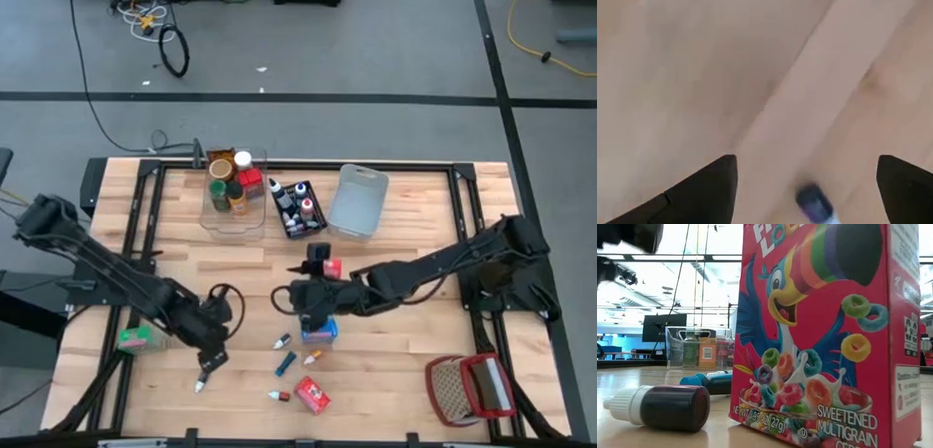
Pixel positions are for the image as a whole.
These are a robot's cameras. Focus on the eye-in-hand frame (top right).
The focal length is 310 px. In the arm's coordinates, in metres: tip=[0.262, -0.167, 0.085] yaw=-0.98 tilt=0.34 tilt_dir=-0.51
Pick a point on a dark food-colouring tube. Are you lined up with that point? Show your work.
Dark food-colouring tube: at (818, 212)
Going straight down, the gripper lands at: (754, 120)
Offset right in the image ≈ 0.039 m
Offset up in the image ≈ -0.064 m
Image right, in the arm's axes = (cos(yaw), sin(yaw)) = (cos(-0.98), sin(-0.98)) = (0.557, -0.830)
Image up, in the arm's axes = (-sin(yaw), cos(yaw)) = (0.830, 0.557)
Move = offset right * image right + offset up * image up = 0.039 * (0.557, -0.830) + (-0.064) * (0.830, 0.557) = (-0.031, -0.068) m
Goal = tip + move = (0.262, -0.167) + (-0.031, -0.068) = (0.231, -0.235) m
Length of the move = sqrt((-0.031)^2 + (-0.068)^2) = 0.075 m
Lined up (within 0.02 m)? 0.075 >= 0.02, so no
